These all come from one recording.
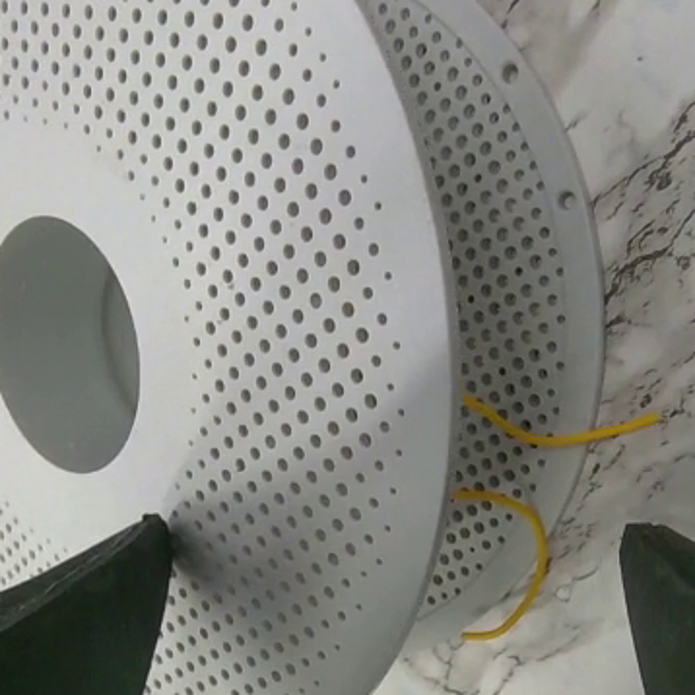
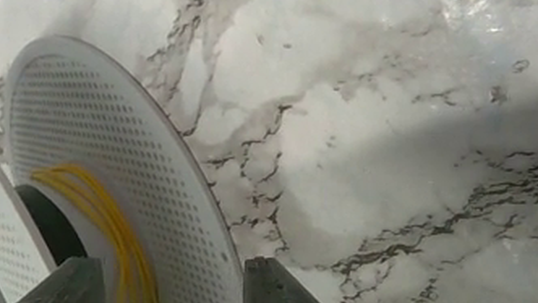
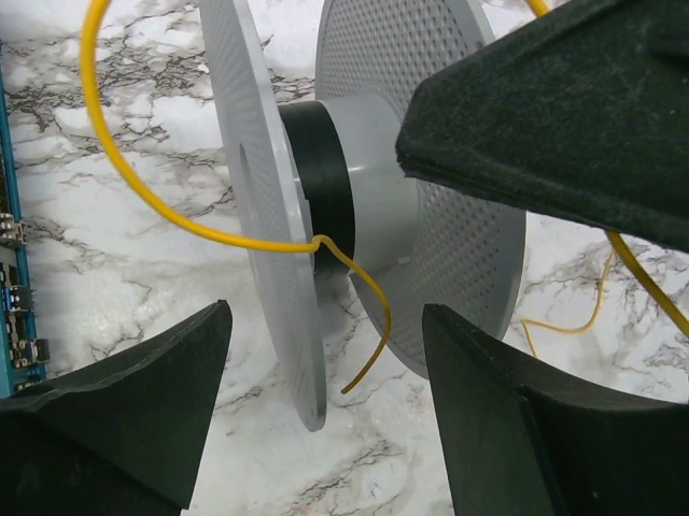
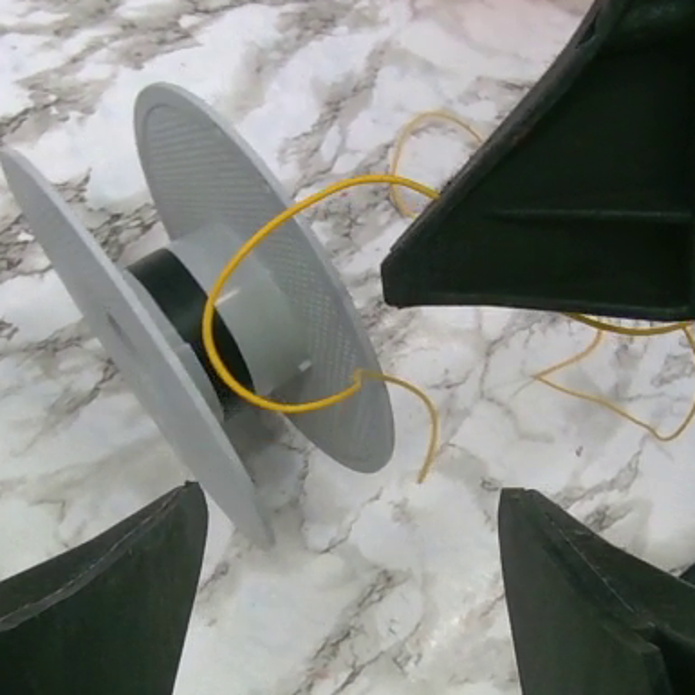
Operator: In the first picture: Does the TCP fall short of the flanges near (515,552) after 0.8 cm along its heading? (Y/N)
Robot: Y
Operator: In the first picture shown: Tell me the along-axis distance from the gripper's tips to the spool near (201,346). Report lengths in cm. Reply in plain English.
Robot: The forward distance from the fingertips along the tool axis to the spool near (201,346) is 2.0 cm.
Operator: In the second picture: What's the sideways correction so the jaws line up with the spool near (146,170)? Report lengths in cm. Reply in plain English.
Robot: Taken left-right from the claw, the spool near (146,170) is located 1.4 cm to the left.
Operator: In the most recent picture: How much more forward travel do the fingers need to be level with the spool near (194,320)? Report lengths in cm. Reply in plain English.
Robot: Moving straight along its axis, the tool tip reaches the level of the spool near (194,320) after 13.2 cm.
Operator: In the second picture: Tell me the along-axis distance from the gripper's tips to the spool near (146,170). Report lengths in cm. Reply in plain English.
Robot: Along the tool axis, the spool near (146,170) sits beyond the tool tip by 9.2 cm.
